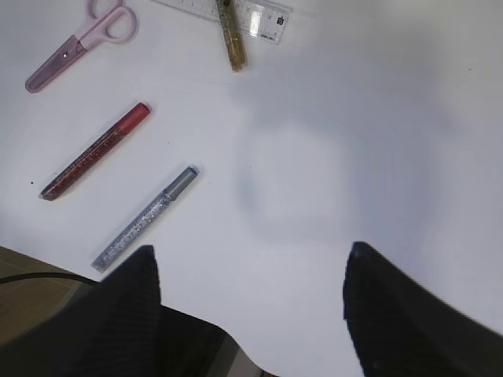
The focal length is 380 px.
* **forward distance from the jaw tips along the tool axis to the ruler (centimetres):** 26
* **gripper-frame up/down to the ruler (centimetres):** 6 up
